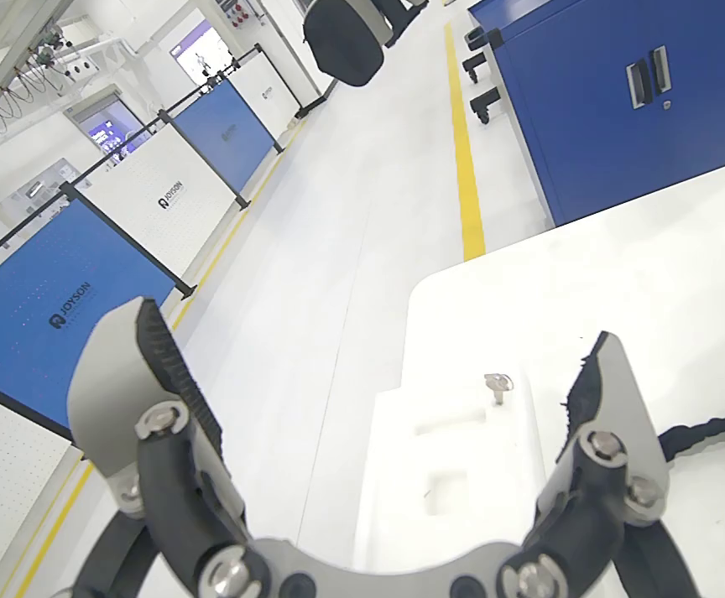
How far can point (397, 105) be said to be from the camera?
12.957 ft

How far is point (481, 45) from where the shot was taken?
104.1cm

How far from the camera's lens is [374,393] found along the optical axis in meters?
1.470

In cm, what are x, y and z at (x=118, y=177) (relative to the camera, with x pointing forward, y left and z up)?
(333.4, 197.8, 98.7)

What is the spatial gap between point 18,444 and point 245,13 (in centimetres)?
530.1

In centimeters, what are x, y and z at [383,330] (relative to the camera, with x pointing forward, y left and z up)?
(169.6, -9.1, -13.5)

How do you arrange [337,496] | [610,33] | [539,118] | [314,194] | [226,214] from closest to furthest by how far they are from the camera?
[610,33], [539,118], [337,496], [314,194], [226,214]

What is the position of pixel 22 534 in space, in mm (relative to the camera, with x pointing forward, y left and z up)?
(2160, 1907, -1312)

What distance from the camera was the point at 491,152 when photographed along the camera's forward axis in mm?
2255

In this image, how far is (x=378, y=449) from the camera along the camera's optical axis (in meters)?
0.492

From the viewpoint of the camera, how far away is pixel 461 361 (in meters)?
0.564

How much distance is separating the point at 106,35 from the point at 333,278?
6002 millimetres

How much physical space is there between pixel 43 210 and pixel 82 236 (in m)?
0.287

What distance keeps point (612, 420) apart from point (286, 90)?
21.326 ft

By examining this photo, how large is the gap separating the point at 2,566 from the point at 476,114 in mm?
3898

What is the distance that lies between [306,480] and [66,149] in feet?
20.382

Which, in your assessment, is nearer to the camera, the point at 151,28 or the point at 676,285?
the point at 676,285

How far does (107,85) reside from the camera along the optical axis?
5.639 metres

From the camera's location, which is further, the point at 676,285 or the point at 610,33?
the point at 610,33

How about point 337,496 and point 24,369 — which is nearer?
point 337,496

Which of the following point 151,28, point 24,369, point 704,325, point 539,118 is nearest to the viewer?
point 704,325

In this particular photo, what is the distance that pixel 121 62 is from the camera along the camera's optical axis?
18.728ft

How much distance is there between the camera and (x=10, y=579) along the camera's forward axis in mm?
2028
